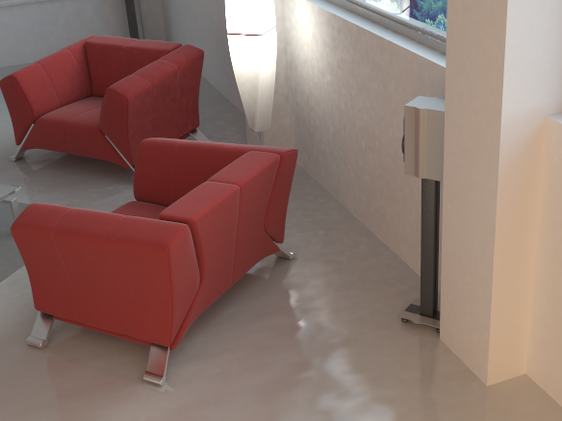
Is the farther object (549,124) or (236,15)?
(236,15)

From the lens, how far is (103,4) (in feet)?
29.1

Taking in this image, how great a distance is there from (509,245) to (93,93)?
159 inches

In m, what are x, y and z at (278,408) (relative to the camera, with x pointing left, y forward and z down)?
(0.01, 3.62, 0.85)

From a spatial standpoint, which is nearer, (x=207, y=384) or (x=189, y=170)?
(x=207, y=384)

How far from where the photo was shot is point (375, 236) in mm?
4955

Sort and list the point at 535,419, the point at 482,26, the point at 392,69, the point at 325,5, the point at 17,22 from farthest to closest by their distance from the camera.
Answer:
the point at 17,22 > the point at 325,5 > the point at 392,69 > the point at 535,419 > the point at 482,26

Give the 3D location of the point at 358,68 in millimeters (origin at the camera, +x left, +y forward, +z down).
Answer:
(-428, 4701, -782)

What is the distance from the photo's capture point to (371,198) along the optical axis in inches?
193

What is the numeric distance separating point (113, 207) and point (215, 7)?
2360 mm

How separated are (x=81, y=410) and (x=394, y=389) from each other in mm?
1357

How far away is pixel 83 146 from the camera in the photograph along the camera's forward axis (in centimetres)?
590

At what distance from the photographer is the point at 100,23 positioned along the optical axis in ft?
29.3

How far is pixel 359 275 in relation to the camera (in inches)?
180

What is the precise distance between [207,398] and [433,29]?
6.67 ft

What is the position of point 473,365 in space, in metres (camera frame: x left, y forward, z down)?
(-0.85, 3.73, 0.69)

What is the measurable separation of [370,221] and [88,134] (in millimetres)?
2099

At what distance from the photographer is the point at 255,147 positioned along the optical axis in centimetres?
439

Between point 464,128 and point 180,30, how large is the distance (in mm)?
5575

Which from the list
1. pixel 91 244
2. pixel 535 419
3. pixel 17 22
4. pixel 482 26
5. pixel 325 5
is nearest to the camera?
pixel 482 26

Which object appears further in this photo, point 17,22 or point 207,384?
point 17,22

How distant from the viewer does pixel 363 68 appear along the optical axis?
4645mm

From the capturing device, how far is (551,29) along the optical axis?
3.05 metres
